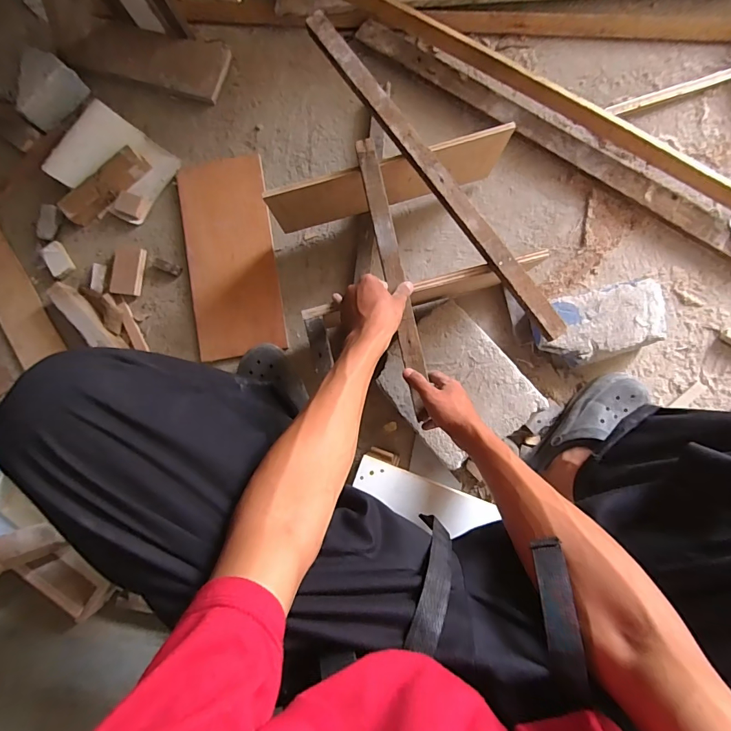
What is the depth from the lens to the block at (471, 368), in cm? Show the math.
Edges: (420, 319), (519, 428)
True span across the line of sight: about 26.5 cm
Span in pixels = sqrt((519 - 420)^2 + (428 - 319)^2) = 147 px
Focal length: about 400 px
Distance = focal length * true span / span in pixels = 400 * 26.5 / 147 = 72.1 cm
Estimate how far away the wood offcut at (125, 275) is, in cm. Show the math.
Edges: (131, 246), (123, 296)
True span across the line of sight: about 10.3 cm
Span in pixels = sqrt((131 - 123)^2 + (296 - 246)^2) = 51 px
Distance = focal length * true span / span in pixels = 400 * 10.3 / 51 = 80.8 cm
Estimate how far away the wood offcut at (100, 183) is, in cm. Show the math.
Edges: (68, 219), (137, 154)
True span across the line of sight: about 19.4 cm
Span in pixels = sqrt((137 - 68)^2 + (219 - 154)^2) = 95 px
Distance = focal length * true span / span in pixels = 400 * 19.4 / 95 = 81.7 cm
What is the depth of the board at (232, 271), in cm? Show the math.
Edges: (214, 159), (243, 355)
True span across the line of sight: about 39.5 cm
Span in pixels = sqrt((243 - 214)^2 + (355 - 159)^2) = 198 px
Distance = focal length * true span / span in pixels = 400 * 39.5 / 198 = 79.8 cm
